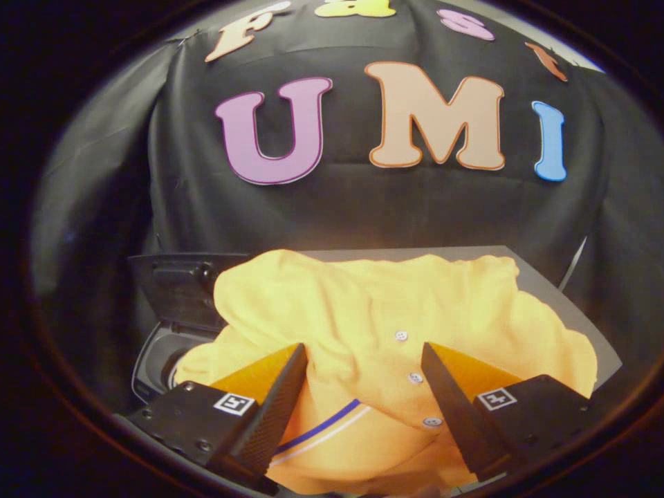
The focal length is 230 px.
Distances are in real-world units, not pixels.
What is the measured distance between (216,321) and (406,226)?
1.698 ft

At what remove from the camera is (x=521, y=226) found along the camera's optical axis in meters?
0.486

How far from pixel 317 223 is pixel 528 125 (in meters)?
0.675

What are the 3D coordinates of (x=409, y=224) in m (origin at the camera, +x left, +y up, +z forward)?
(-0.191, 0.072, 0.536)

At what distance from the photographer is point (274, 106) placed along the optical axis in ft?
1.402

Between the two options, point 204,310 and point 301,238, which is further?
point 301,238

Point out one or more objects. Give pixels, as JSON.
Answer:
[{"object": "small dark washing machine", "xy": [151, 366]}, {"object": "yellow button-up shirt", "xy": [362, 304]}]

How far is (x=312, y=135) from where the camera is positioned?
1.479ft

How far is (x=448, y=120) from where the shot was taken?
38.0 centimetres

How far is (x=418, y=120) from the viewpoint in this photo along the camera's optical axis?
396 millimetres

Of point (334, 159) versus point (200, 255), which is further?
point (334, 159)

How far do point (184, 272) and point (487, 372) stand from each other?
1.496 ft

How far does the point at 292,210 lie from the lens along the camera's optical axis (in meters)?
0.557

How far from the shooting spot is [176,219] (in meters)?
0.565

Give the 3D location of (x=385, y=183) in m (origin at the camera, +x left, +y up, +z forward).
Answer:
(-0.118, 0.173, 0.490)

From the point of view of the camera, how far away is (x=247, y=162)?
0.514m

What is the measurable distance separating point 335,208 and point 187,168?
474mm

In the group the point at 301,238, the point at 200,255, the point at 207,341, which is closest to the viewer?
the point at 200,255
